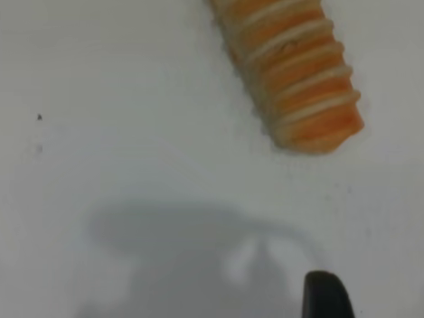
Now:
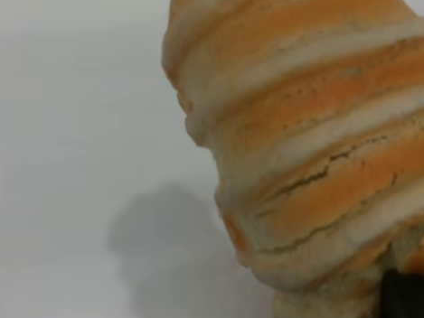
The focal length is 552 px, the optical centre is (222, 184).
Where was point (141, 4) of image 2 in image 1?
out of view
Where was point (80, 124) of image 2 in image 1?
out of view
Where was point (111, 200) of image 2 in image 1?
out of view
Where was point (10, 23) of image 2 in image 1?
out of view
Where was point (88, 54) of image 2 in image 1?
out of view
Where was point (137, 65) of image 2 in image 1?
out of view
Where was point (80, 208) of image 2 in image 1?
out of view
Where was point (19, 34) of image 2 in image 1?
out of view
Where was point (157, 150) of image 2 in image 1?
out of view
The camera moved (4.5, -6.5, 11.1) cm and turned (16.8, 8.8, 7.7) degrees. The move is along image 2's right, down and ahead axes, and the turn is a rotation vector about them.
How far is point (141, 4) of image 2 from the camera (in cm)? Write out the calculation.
Same point in image 1: out of view, so can't triangulate
Estimated depth ≈ 37.0 cm
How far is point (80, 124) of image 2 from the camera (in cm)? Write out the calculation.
Same point in image 1: out of view, so can't triangulate
Estimated depth ≈ 32.0 cm
